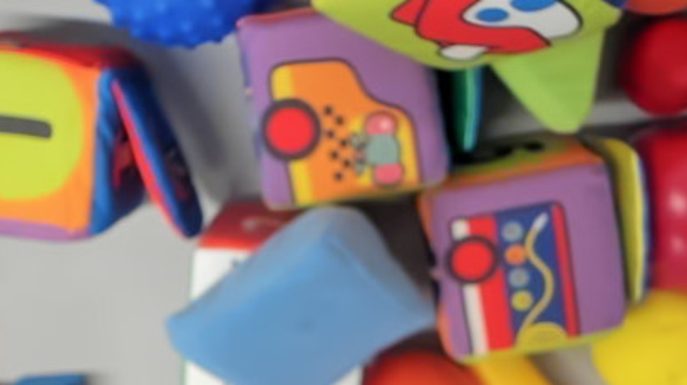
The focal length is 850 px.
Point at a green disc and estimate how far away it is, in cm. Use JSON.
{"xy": [14, 131], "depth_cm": 35.6}
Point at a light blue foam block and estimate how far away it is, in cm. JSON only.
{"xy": [299, 307], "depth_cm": 30.1}
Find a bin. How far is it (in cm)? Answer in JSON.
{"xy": [56, 315], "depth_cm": 45.7}
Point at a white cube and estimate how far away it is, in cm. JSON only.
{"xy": [243, 231], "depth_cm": 38.2}
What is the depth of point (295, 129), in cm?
34.5
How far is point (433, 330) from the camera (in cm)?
45.4
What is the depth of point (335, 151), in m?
0.346
